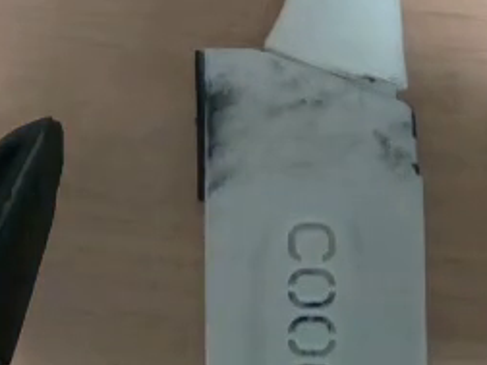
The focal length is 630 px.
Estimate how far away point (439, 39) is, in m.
0.141
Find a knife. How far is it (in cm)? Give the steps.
Location: (306, 120)
Endpoints: (200, 153), (417, 147)
Apparent span = √((417 − 200)² + (153 − 147)²) = 217 px
Real span ≈ 4.2 cm
Distance = focal length × real span ÷ apparent span = 630 × 4.2 ÷ 217 = 12.2 cm
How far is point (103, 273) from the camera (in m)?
0.130
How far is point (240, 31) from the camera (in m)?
0.140
